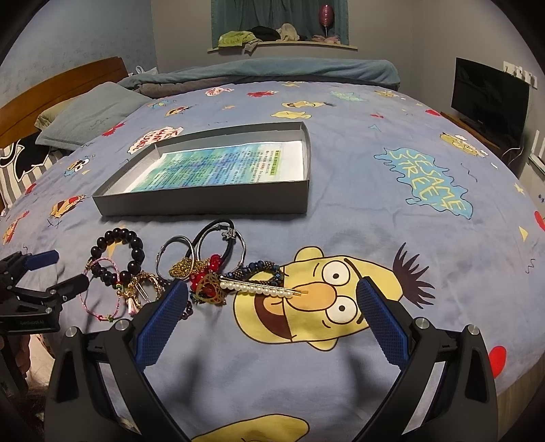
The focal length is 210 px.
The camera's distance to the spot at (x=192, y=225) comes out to 20.4 cm.
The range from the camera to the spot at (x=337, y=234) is 17.8 cm.
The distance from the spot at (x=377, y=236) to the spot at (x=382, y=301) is 10.2 cm.
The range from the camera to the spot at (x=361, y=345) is 12.2 cm.
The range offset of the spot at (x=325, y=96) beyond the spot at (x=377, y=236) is 47.6 cm.
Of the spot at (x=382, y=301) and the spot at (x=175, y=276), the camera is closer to the spot at (x=382, y=301).
